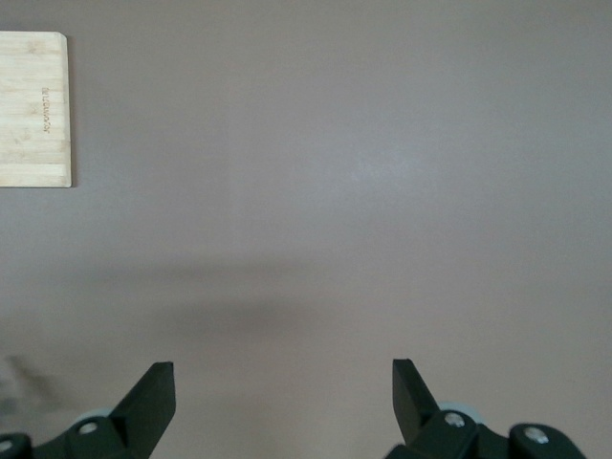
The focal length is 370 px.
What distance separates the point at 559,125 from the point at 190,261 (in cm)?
63.5

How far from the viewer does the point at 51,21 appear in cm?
58.6

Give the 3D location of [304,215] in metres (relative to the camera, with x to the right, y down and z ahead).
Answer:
(-0.006, -0.025, 0.602)

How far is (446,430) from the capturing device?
0.326 feet

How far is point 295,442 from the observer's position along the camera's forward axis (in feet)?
2.069

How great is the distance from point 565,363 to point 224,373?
22.55 inches

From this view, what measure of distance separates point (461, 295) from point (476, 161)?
22.1cm

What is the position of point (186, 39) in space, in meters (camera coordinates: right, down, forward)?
(-0.194, -0.305, 0.585)

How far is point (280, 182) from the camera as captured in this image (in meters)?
0.599

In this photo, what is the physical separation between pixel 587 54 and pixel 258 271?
2.046ft

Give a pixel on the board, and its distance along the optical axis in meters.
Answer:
[33, 107], 0.581 meters

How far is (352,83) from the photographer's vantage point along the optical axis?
0.586m

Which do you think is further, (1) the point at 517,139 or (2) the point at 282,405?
(2) the point at 282,405

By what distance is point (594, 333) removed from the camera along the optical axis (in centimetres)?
60.8

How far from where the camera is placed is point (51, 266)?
2.020ft

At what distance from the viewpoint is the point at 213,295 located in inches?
24.19

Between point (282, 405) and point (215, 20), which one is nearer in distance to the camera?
point (215, 20)
